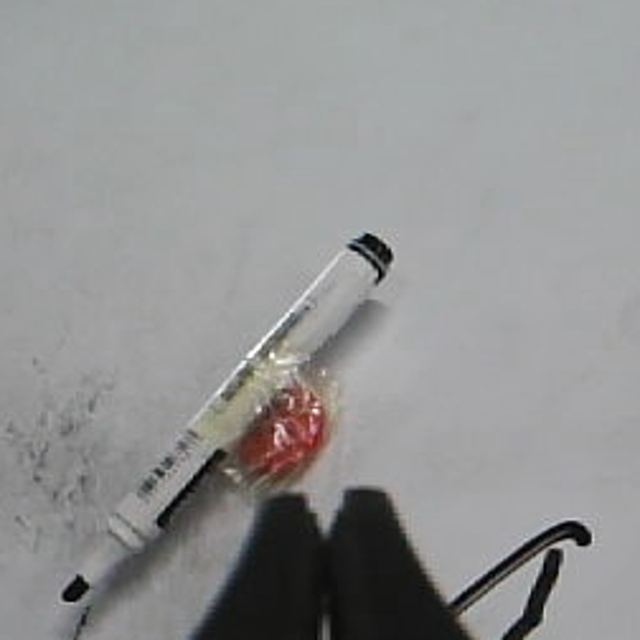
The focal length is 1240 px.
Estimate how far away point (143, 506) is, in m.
0.351
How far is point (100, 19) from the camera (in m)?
0.589
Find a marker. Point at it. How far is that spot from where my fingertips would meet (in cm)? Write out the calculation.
Where the fingertips would meet: pixel (334, 580), depth: about 11.7 cm
Marker: pixel (349, 280), depth: about 38.8 cm
Forward = object depth - fingertip depth = 38.8 - 11.7 = 27.1 cm
Right of the fingertips: about 0.6 cm
Down from the fingertips: about -2.0 cm
Straight-line distance = sqrt(forward^2 + right^2 + down^2) = sqrt(27.1^2 + 0.6^2 + (-2.0)^2) = 27.2 cm
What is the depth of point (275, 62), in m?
0.509
